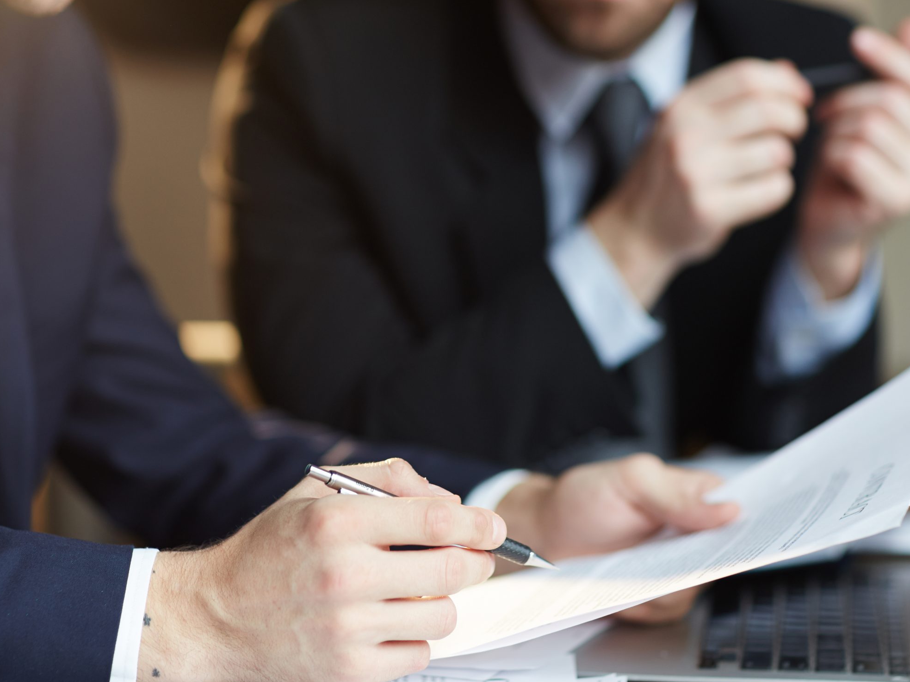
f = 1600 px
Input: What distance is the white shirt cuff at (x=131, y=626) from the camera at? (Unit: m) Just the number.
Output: 0.739
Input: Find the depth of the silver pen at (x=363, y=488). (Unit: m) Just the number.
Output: 0.745
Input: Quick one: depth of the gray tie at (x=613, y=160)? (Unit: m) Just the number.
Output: 1.429
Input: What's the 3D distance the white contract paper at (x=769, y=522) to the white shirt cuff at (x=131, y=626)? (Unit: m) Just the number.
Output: 0.321
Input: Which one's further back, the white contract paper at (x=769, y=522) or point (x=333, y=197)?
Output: point (x=333, y=197)
